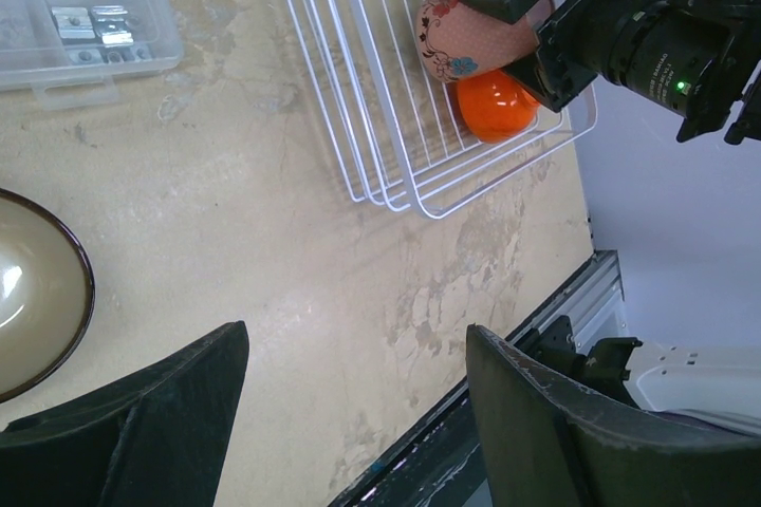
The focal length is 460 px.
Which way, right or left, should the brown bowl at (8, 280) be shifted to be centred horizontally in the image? Right.
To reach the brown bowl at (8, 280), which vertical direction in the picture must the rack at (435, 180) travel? Down.
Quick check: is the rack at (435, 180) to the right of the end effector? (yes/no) Yes.
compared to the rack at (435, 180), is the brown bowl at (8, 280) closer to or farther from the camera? Closer.
